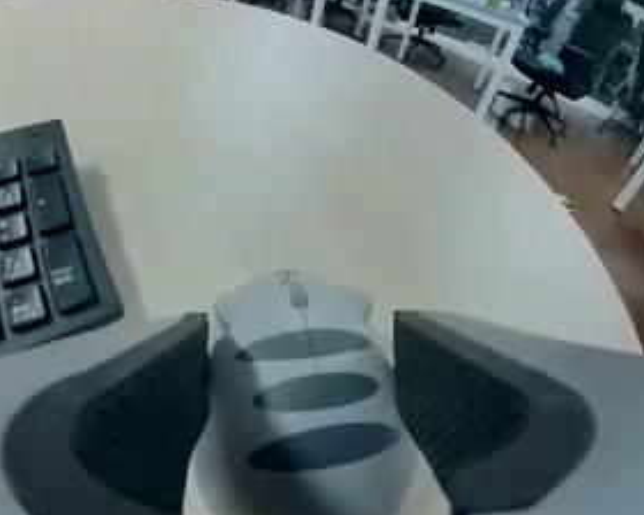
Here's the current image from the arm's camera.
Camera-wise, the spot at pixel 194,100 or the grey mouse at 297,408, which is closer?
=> the grey mouse at 297,408
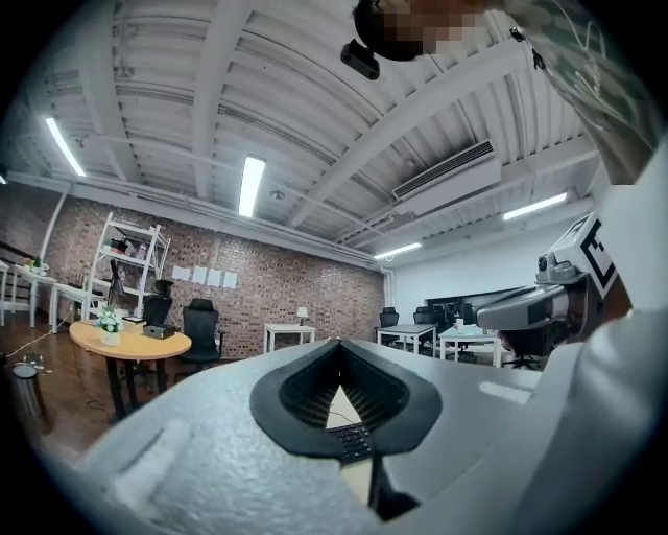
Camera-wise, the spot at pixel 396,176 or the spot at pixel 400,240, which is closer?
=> the spot at pixel 396,176
